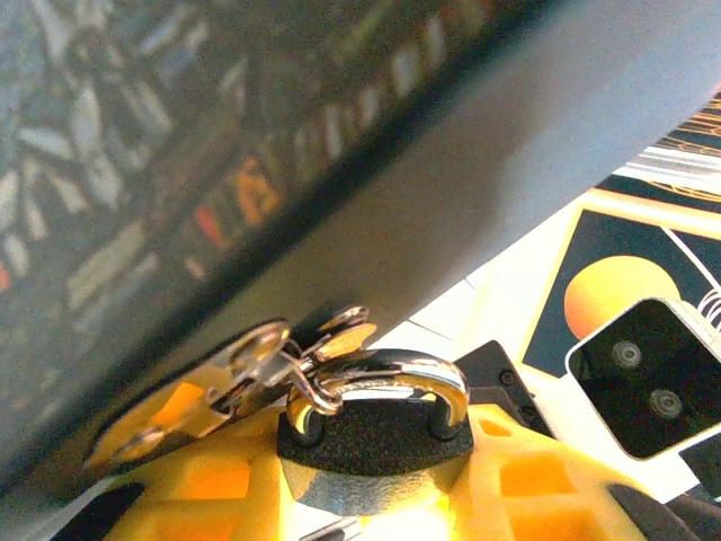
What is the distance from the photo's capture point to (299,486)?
73 mm

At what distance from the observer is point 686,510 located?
191 millimetres

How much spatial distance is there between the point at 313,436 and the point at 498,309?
2.669ft

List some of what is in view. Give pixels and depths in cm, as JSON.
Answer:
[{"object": "silvery shackle", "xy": [389, 373], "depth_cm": 6.2}, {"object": "padlock", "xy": [379, 437], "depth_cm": 7.1}]

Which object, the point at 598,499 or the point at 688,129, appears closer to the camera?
the point at 598,499

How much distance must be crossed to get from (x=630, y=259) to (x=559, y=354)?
0.673ft

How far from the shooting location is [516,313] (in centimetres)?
82.3

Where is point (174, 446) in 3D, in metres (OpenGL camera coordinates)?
(-0.028, -0.026, -0.067)

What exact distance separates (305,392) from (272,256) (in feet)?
0.08

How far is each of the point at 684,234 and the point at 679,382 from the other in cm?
75.6

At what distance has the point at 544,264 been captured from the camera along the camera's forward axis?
0.82 m

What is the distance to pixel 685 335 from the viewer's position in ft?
0.46

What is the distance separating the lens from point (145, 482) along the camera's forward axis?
0.204 ft

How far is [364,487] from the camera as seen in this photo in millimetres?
68

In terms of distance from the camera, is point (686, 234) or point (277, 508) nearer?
point (277, 508)

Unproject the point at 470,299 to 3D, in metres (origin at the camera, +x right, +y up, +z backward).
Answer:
(0.198, -0.046, -0.790)

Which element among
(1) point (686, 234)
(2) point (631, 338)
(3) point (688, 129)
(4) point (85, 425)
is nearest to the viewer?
(4) point (85, 425)

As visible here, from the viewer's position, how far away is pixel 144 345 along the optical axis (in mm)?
49
